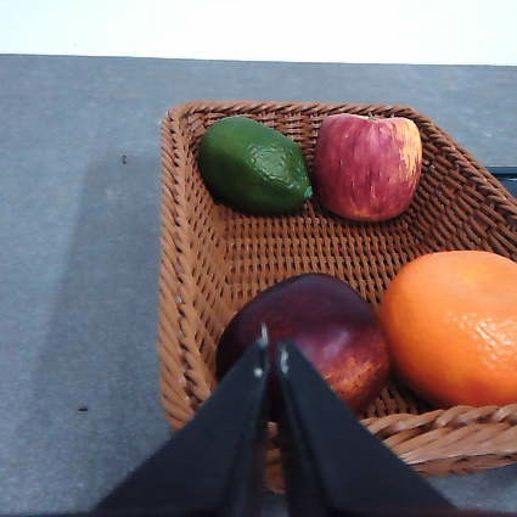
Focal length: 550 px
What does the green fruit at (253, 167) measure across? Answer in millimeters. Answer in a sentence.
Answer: The breadth of the green fruit at (253, 167) is about 57 mm.
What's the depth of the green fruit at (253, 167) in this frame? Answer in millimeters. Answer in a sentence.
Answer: The green fruit at (253, 167) lies at roughly 349 mm from the camera.
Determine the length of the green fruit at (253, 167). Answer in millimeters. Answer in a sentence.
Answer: The length of the green fruit at (253, 167) is about 81 mm.
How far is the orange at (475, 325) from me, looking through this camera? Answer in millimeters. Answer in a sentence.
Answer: Along the camera's viewing axis, the orange at (475, 325) is 217 mm out.
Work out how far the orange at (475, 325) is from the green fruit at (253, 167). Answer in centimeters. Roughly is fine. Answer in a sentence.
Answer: The distance from the orange at (475, 325) to the green fruit at (253, 167) is 18 cm.
